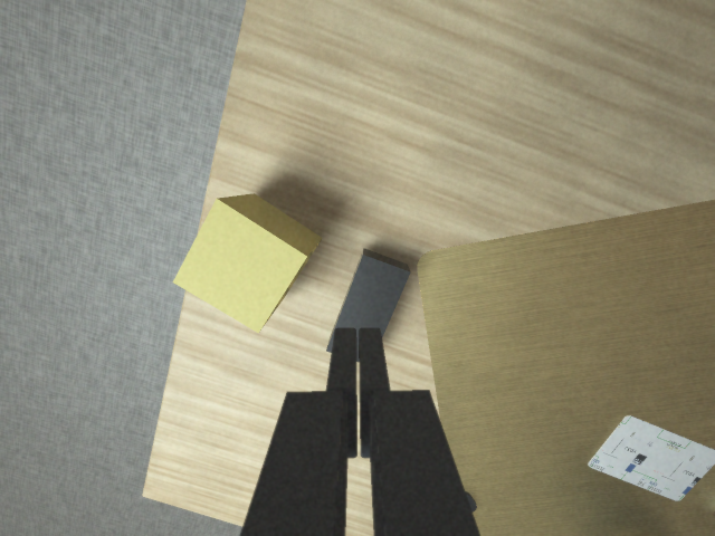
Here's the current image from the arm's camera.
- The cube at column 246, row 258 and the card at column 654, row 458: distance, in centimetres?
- Around 34.1 cm.
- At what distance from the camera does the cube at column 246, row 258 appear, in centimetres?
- It's roughly 16.9 cm from the lens.
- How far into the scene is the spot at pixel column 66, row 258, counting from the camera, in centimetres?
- The depth is 96.2 cm.
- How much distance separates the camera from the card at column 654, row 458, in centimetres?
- Around 25.4 cm.
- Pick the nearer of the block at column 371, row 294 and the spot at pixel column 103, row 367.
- The block at column 371, row 294 sits closer.
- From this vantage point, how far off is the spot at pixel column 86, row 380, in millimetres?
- 1076 mm or so.
